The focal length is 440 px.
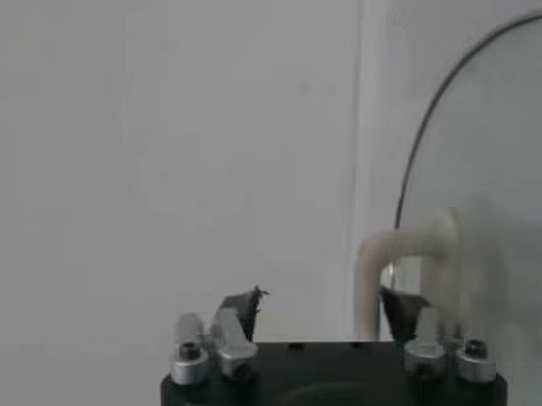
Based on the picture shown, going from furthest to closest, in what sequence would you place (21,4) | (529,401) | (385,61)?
(21,4) > (385,61) > (529,401)

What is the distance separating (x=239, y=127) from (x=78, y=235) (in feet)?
0.696

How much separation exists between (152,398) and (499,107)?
1.583 feet

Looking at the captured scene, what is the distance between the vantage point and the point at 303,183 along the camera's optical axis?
50.6 cm

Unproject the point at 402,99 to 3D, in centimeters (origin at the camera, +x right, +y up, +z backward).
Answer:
(10.5, 8.2, -33.9)

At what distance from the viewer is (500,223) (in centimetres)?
19.5

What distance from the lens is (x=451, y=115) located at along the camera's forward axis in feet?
0.807

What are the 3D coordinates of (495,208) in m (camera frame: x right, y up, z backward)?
(0.107, -0.003, -0.201)

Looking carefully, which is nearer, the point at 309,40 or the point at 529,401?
the point at 529,401

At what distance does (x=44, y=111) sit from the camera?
472 mm

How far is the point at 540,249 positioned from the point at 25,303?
0.499 metres

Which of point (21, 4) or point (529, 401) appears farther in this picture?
point (21, 4)

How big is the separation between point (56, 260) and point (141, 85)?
0.212 metres

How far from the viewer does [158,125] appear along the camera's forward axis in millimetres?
485

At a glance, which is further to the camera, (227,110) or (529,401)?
(227,110)

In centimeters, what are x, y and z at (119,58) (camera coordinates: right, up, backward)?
(-16.2, 15.5, -47.5)

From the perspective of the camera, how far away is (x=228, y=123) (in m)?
0.492

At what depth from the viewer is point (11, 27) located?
0.462 m

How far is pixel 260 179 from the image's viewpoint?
0.501 m

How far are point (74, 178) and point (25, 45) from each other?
0.145 m

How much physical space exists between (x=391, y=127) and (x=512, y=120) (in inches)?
7.28

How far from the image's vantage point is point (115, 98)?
478mm

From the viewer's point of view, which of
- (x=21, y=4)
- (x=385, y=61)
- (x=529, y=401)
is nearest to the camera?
(x=529, y=401)
